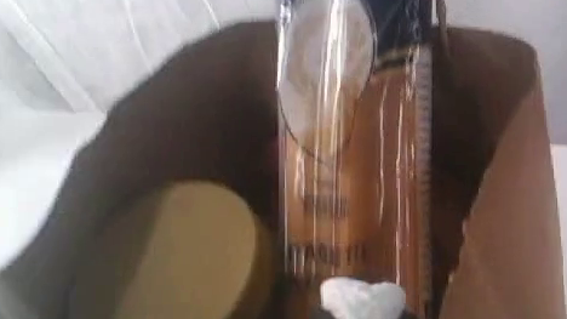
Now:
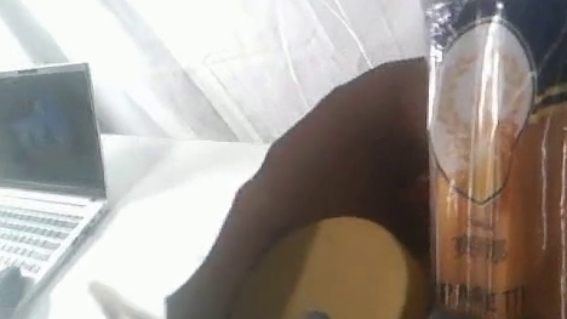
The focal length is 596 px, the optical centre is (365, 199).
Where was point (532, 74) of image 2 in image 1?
[373, 38]
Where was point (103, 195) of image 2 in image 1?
out of view
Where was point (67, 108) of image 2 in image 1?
out of view
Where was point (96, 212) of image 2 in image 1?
out of view
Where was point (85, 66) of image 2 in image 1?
out of view
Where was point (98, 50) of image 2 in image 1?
out of view
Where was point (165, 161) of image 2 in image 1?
out of view
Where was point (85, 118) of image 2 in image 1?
out of view
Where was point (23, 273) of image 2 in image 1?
out of view
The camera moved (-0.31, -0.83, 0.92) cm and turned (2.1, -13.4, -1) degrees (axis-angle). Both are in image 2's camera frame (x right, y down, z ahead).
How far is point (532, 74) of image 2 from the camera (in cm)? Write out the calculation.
Match in image 1: (373, 38)
Lens distortion: small
With the camera's turn undone = (373, 38) rotated by (-2.1, 13.4, 1) degrees = (517, 58)
Disparity in y = 58 − 74 = -16 px
Pixels from centre = 58 − 199 = -141 px
Depth = (focal length × move down − pixels from centre × move ahead) ÷ disparity = (596 × (-0.83) − (-141) × 0.92) ÷ (-16) = (-494.68 − (-129.72)) ÷ (-16) = -364.96 ÷ (-16) = 22.8 cm
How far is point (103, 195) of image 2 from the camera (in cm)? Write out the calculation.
Match in image 1: out of view, so can't triangulate
Depth by eye ≈ 83.1 cm
